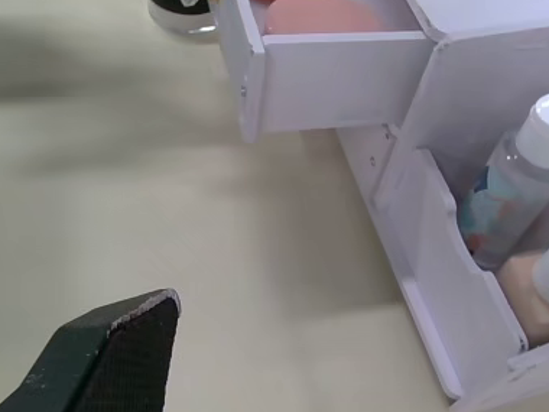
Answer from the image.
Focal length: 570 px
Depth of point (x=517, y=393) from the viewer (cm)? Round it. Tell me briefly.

24 cm from the camera.

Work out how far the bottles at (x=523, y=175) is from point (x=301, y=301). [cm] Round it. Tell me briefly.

About 12 cm apart.

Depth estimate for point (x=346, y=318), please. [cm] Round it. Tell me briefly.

Point (x=346, y=318) sits about 27 cm away.

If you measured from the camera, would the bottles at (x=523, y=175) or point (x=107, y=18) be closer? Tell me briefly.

That's the bottles at (x=523, y=175).

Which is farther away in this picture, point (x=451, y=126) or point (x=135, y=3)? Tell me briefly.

Point (x=135, y=3).

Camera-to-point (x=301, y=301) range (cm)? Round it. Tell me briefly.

Point (x=301, y=301) sits about 27 cm away.

